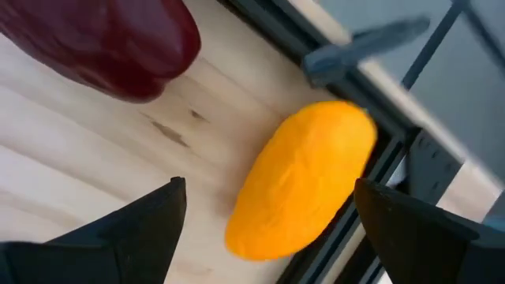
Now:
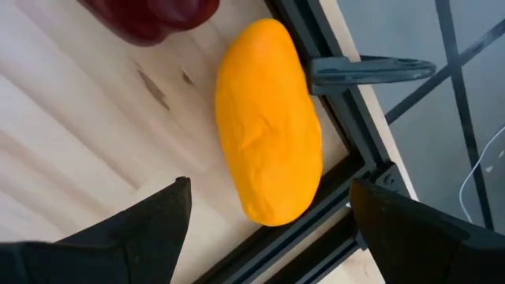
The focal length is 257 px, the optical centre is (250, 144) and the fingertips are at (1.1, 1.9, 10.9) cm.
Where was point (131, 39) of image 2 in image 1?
[135, 100]
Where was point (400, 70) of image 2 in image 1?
[393, 35]
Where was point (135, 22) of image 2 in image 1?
[133, 84]
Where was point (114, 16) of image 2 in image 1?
[116, 86]
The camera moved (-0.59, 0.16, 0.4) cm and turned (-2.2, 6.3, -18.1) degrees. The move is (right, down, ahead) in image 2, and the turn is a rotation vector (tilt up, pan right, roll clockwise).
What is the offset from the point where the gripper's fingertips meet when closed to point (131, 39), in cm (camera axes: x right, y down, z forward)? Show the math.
In image 1: (135, 100)
Lens distortion: small
With the camera's turn undone = (135, 100) rotated by (2.2, -6.3, 18.1) degrees = (121, 47)
Disparity in x = 121 - 131 = -10 px
Pixels from centre = 121 - 250 = -129 px
Depth = (focal length * move right - pixels from centre * move ahead) / disparity = (257 * (-0.59) - (-129) * 0.4) / (-10) = (-151.63 - (-51.6)) / (-10) = -100.03 / (-10) = 10.0 cm
Right of the camera = (x - centre x) * depth / focal length = (131 - 250) * 10.0 / 257 = -4.6 cm
Down from the camera = (y - centre y) * depth / focal length = (39 - 144) * 10.0 / 257 = -4.1 cm
Offset = (right, down, depth) - fingertips = (-4.6, -4.1, 10.0) - (1.1, 1.9, 10.9) = (-5.7, -6.0, -0.9) cm
Is that point where the fingertips would close? no
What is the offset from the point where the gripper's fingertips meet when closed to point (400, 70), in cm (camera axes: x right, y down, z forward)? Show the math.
In image 1: (393, 35)
Lens distortion: small
With the camera's turn undone = (393, 35) rotated by (2.2, -6.3, 18.1) degrees = (386, 74)
Disparity in x = 386 - 400 = -14 px
Pixels from centre = 386 - 250 = 136 px
Depth = (focal length * move right - pixels from centre * move ahead) / disparity = (257 * (-0.59) - 136 * 0.4) / (-14) = (-151.63 - 54.4) / (-14) = -206.03 / (-14) = 14.7 cm
Right of the camera = (x - centre x) * depth / focal length = (400 - 250) * 14.7 / 257 = 8.6 cm
Down from the camera = (y - centre y) * depth / focal length = (70 - 144) * 14.7 / 257 = -4.2 cm
Offset = (right, down, depth) - fingertips = (8.6, -4.2, 14.7) - (1.1, 1.9, 10.9) = (7.5, -6.1, 3.8) cm
Is that point where the fingertips would close? no
